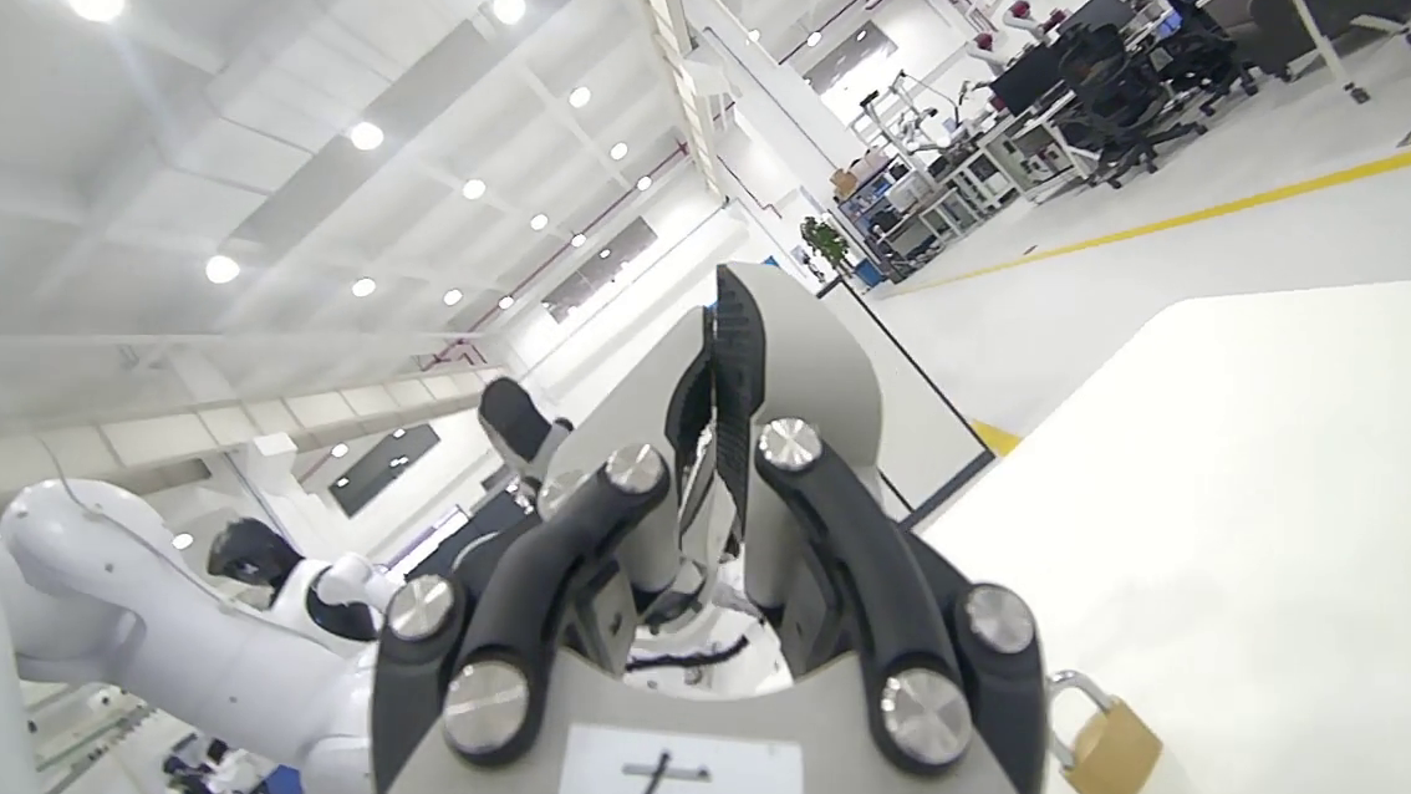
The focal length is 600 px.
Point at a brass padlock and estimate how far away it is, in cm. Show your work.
Position in the image: (1108, 752)
Edges: (1061, 771), (1127, 705)
Apparent span = sqrt((1127 - 1061)^2 + (771 - 705)^2) = 93 px
True span: about 4.3 cm
Depth = focal length * true span / apparent span = 600 * 4.3 / 93 = 27.7 cm
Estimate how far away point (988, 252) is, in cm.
503.7
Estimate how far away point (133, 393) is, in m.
4.690
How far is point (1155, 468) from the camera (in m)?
0.416
